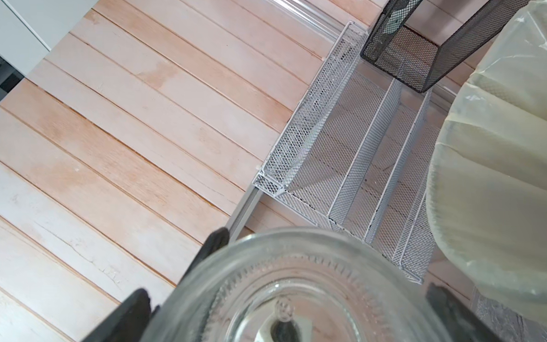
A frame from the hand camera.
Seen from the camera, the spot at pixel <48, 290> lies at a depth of 563 mm.
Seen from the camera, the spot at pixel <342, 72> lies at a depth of 563 mm.
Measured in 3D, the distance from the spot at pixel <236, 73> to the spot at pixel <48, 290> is 491 mm.
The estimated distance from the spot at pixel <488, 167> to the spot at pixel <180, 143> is 524 mm.
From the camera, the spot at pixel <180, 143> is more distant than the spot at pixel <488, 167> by 351 mm.
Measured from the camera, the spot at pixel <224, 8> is 700 mm away.
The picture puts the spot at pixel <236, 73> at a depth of 670 mm.
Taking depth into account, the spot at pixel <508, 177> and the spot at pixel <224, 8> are 654 mm apart.
